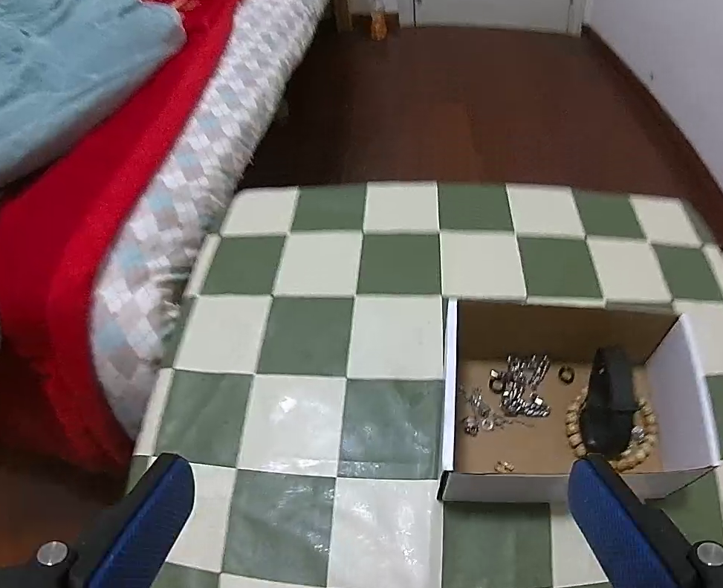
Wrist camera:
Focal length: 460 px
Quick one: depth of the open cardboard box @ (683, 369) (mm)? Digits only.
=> 266
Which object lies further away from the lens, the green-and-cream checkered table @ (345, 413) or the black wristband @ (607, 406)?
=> green-and-cream checkered table
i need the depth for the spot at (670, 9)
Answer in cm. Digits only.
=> 109.0
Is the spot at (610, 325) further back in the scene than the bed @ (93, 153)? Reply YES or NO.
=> NO
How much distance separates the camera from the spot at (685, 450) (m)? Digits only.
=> 0.245
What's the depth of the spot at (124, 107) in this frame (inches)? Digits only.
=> 24.4
